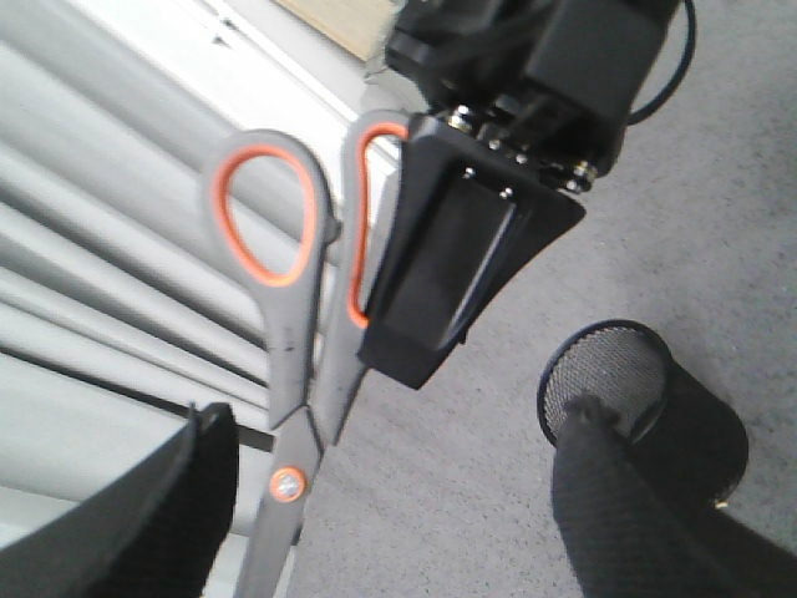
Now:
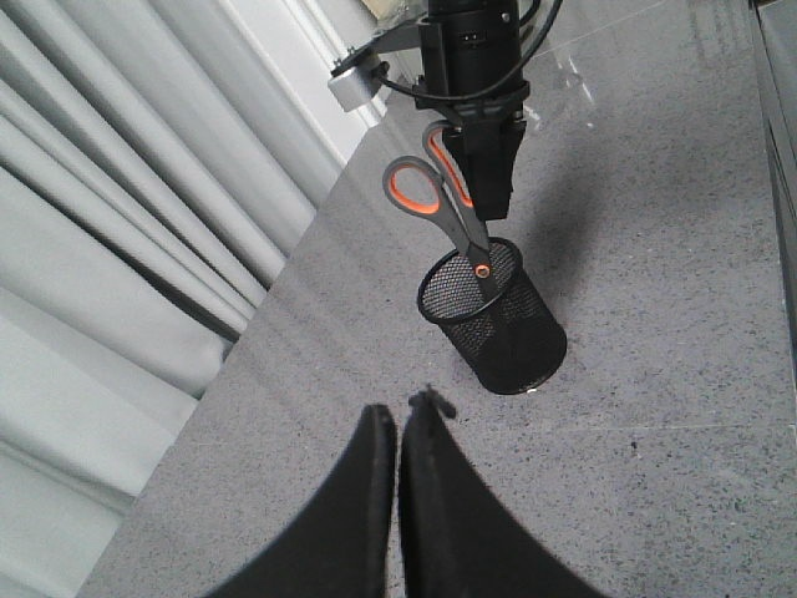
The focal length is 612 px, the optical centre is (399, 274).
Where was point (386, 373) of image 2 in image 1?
[507, 491]
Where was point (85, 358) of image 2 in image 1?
hidden
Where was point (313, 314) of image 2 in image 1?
[393, 418]
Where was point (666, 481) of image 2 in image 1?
out of view
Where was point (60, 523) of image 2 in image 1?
out of view
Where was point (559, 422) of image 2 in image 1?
hidden
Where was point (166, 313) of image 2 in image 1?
hidden
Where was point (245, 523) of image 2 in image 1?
out of view
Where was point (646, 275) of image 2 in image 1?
out of view
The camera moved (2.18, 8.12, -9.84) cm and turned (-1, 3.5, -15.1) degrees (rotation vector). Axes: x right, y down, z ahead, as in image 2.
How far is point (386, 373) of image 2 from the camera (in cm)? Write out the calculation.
Match in image 1: (507, 491)
Lens distortion: small
Corrected for the turn = (507, 491) rotated by (1, -3.5, 15.1) degrees = (411, 493)
Shift in y = 493 - 373 = 120 px
Pixels from centre = 493 - 274 = 219 px
Depth = (focal length * move down - pixels from centre * move ahead) / shift = (612 * 8.12 - 219 * (-9.84)) / 120 = (4969.44 - (-2154.96)) / 120 = 7124.4 / 120 = 59.4 cm
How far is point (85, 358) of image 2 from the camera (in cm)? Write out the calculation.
Match in image 1: hidden, so can't triangulate
Estimated depth ~ 64.8 cm
